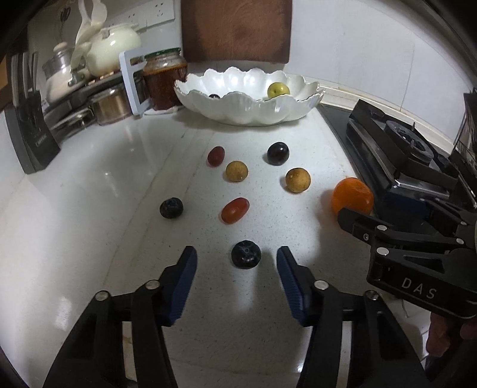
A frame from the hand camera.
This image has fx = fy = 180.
Please work out how wide the dark round grape @ column 278, row 153 is. [m] No need to be exact.

0.03 m

Please work out how wide the blueberry is. [m] No need to be exact.

0.02 m

Work out how far the dark red grape @ column 215, row 156 is from the white scalloped bowl @ column 247, row 110. [m] No need to be exact.

0.08 m

Which has more distance from the camera: the green-yellow fruit or the white worktop?

The green-yellow fruit

Please identify which of the blueberry and the dark round grape @ column 278, row 153 is nearest the camera.

The blueberry

